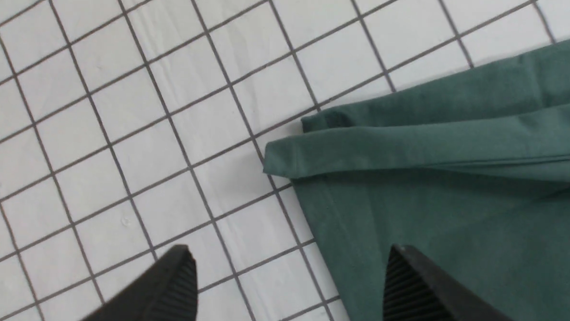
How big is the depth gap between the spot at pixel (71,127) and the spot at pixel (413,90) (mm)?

~43 millimetres

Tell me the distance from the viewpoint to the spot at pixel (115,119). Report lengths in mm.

~305 millimetres

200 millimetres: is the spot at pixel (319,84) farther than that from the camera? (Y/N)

Y

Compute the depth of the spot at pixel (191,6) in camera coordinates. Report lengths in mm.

~297 millimetres

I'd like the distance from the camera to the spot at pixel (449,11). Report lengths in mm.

~267 millimetres

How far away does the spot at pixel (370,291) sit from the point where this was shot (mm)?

~271 millimetres

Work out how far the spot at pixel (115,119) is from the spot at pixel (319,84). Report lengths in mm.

~144 millimetres

